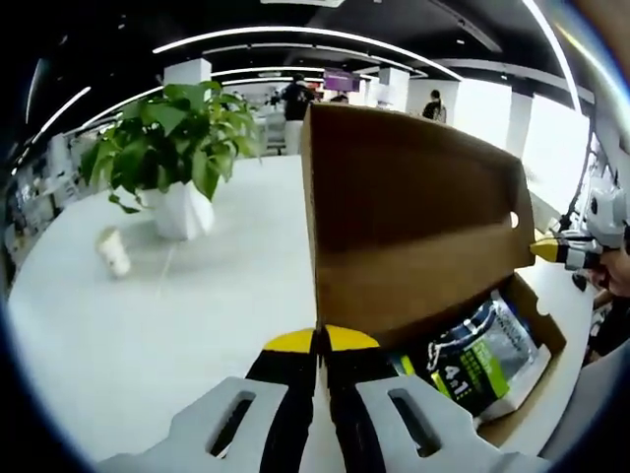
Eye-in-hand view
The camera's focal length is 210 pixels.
1. Give the depth of the potted plant at (x=172, y=148) relative to the camera. No need to be exact.
about 24 centimeters
2. Which is nearer in depth, pixel (x=296, y=140) or the white table at (x=177, y=305)?
the white table at (x=177, y=305)
3. Which is the closer of the two, pixel (x=281, y=296) or pixel (x=407, y=181)?
pixel (x=407, y=181)
4. I want to know how far the foil pouch at (x=477, y=350) is from the camera. No need to be exact.
about 15 centimeters
5. Pixel (x=228, y=257) closer than pixel (x=262, y=174)?
yes
